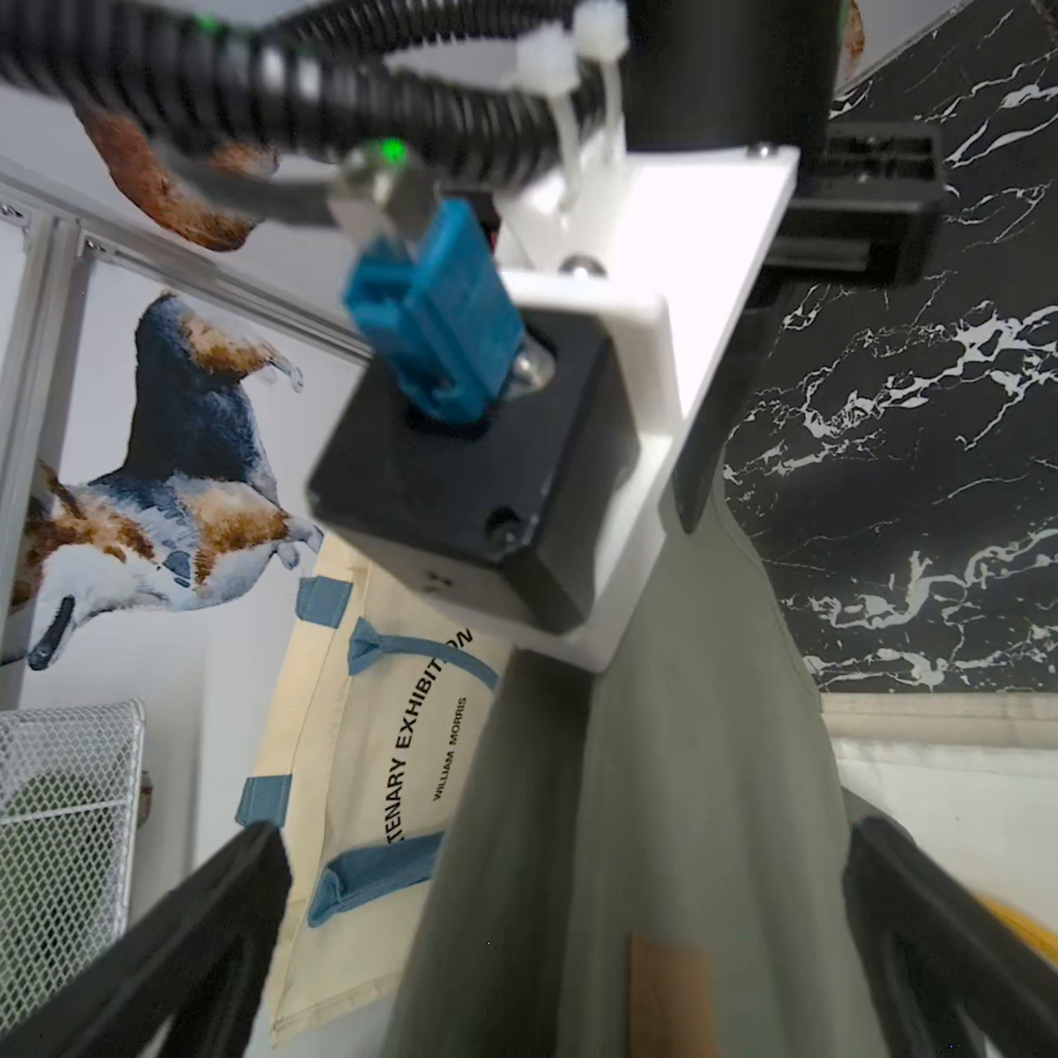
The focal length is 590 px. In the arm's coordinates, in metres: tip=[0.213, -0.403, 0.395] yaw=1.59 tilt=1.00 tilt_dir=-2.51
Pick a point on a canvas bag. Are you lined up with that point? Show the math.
Canvas bag: pixel (380, 699)
Where the gripper would land, going straight down: (965, 747)
Gap right in the image ≈ -0.326 m
Gap up in the image ≈ 0.026 m
Image right, in the arm's axes = (cos(yaw), sin(yaw)) = (cos(1.59), sin(1.59)) = (-0.019, 1.000)
Image up, in the arm's axes = (-sin(yaw), cos(yaw)) = (-1.000, -0.019)
Move = gap right × image right + gap up × image up = -0.326 × (-0.019, 1.000) + 0.026 × (-1.000, -0.019) = (-0.020, -0.326) m
Goal = tip + move = (0.213, -0.403) + (-0.020, -0.326) = (0.193, -0.729) m
Length of the move = √((-0.020)² + (-0.326)²) = 0.327 m
Lined up (within 0.02 m)? 0.327 ≥ 0.02, so no
